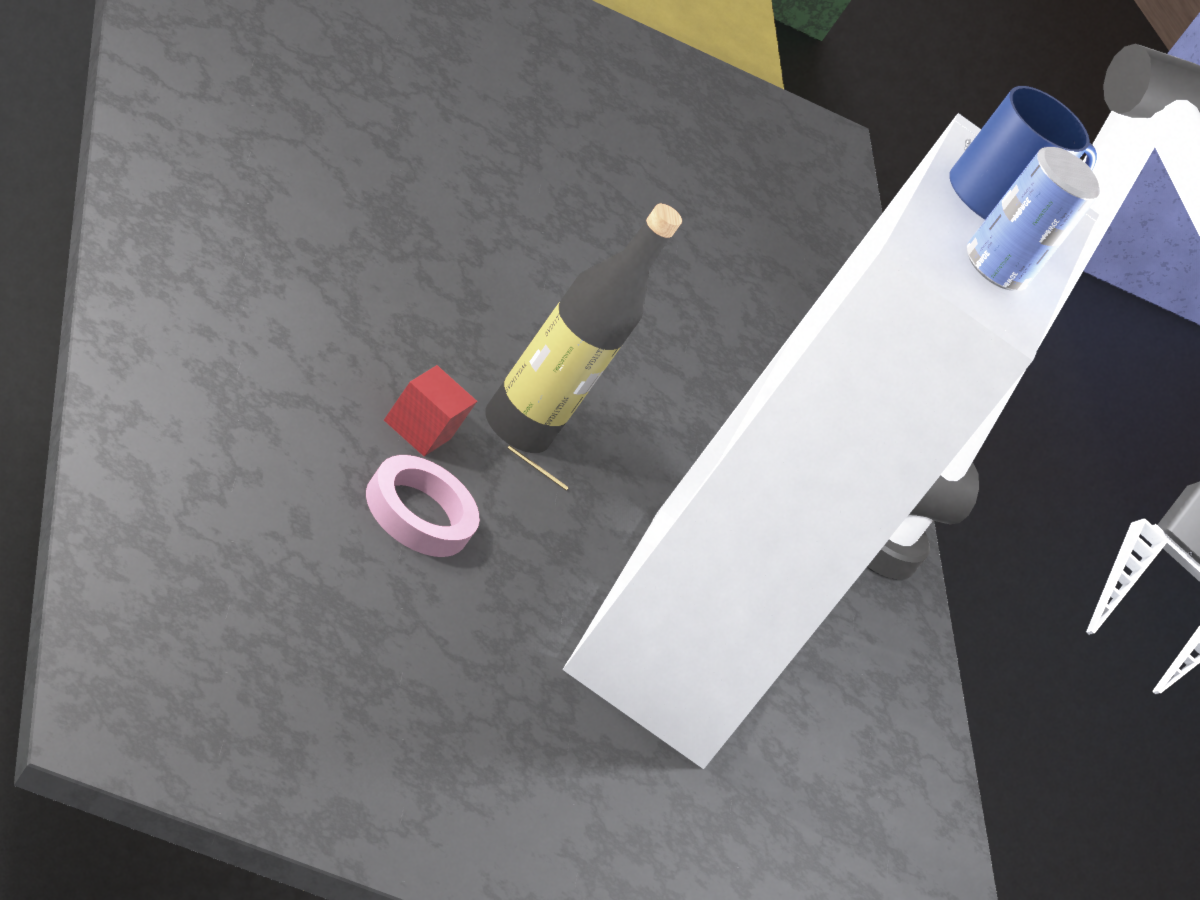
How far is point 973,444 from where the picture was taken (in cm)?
405.4

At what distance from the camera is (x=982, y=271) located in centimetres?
347.4

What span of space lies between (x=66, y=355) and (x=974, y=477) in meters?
0.996

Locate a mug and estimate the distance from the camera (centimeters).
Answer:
[1015, 146], 351.9 centimeters

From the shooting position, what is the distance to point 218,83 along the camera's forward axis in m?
4.130

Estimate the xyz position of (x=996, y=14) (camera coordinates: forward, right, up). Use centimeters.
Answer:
(689.5, 70.1, 77.0)

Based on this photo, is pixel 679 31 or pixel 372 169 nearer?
pixel 372 169

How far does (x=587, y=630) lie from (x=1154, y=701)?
1.951 m

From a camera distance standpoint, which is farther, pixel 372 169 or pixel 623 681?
pixel 372 169

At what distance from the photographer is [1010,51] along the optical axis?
6817 mm

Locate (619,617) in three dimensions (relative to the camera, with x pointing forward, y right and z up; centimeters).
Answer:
(366.6, 1.8, -15.7)

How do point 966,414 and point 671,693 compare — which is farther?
point 671,693

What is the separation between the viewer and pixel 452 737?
3552 millimetres

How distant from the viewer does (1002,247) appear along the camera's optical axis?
3457 millimetres

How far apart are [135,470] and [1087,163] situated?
92.1cm

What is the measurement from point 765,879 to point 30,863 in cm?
90.2

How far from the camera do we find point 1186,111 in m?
3.885

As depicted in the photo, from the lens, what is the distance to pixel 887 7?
6686 mm
